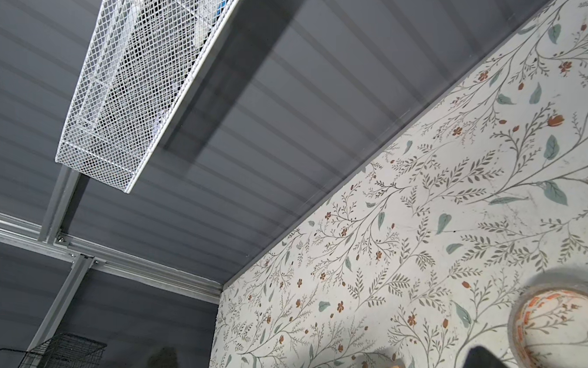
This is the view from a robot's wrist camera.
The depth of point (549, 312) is 10 inches.
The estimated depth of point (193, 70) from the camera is 15 inches.
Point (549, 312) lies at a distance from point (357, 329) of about 10 inches.
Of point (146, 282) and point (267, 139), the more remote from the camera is point (146, 282).
